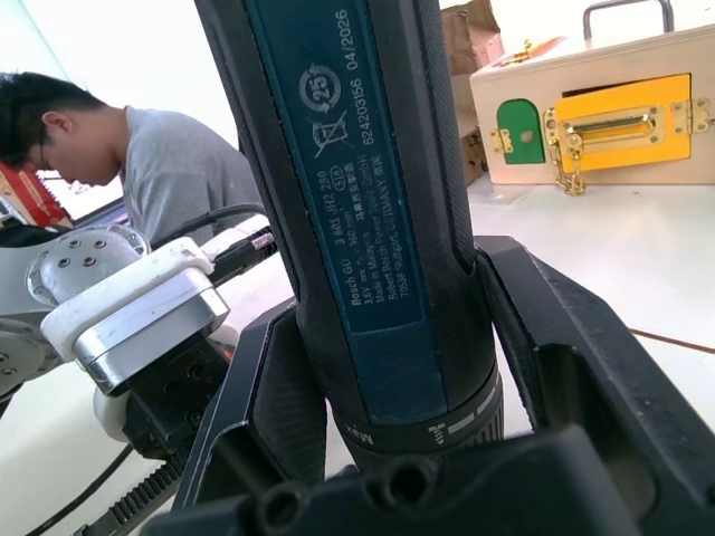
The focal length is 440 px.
Looking at the person seen at <135, 155> and the surface at <112, 292>, the one further back is the person seen at <135, 155>.
Between the surface at <619, 115> and the surface at <297, 44>, the one that comes first in depth is the surface at <297, 44>.
In camera coordinates, the surface at <397, 306> has a depth of 69 millimeters.
distance from the person seen at <135, 155> to the surface at <498, 283> is roughly 939 millimeters
The estimated depth of the surface at <442, 261> from the camera is 68 millimeters.
